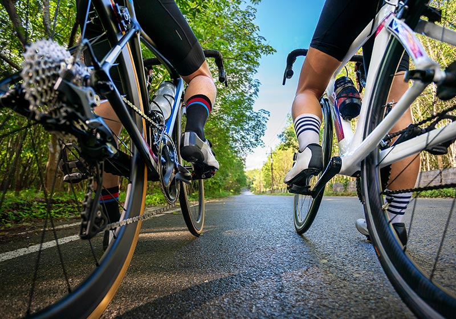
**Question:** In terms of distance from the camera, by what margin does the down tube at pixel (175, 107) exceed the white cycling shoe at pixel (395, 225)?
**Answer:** Estimated 10.7 inches.

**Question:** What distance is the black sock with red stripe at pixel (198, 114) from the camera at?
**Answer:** About 46.7 inches.

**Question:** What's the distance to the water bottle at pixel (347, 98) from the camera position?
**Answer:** The water bottle at pixel (347, 98) sits about 47.7 inches away.

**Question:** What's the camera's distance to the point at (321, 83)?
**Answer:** Around 46.2 inches.

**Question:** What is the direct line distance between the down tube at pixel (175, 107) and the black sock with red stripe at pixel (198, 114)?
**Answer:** About 4.3 inches, straight-line.

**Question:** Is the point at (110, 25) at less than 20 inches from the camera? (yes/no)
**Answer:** no

